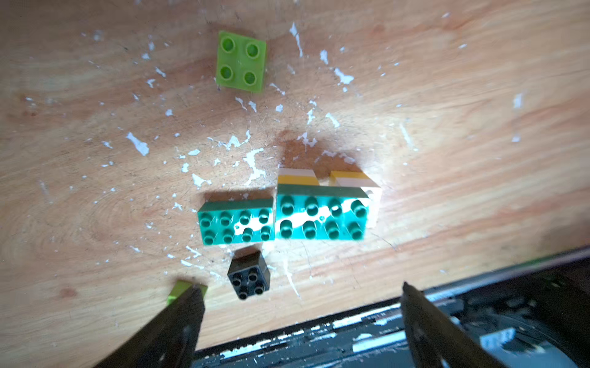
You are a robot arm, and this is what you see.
- How far into the scene is the long dark green body brick at (232,223), counting from the camera?
- 181 millimeters
- How far should the jaws open to grab the small studded lime green brick at (240,50)?
- 33 millimeters
- Tell me the distance between the small studded lime green brick at (240,50) and the long dark green body brick at (232,223).
- 126 millimeters
- What is the depth value of the small studded lime green brick at (240,50)?
- 142 millimeters
